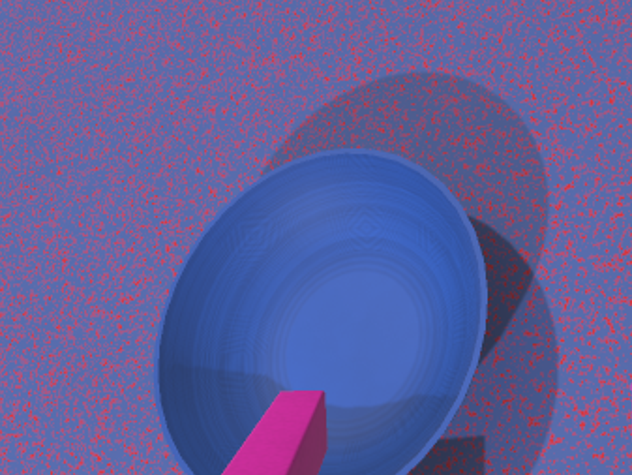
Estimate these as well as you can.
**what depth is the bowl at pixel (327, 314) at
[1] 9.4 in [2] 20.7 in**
2

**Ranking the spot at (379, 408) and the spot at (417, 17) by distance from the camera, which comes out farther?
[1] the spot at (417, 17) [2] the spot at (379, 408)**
1

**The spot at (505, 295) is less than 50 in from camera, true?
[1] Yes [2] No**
1

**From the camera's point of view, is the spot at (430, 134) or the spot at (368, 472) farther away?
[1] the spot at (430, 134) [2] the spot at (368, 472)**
1

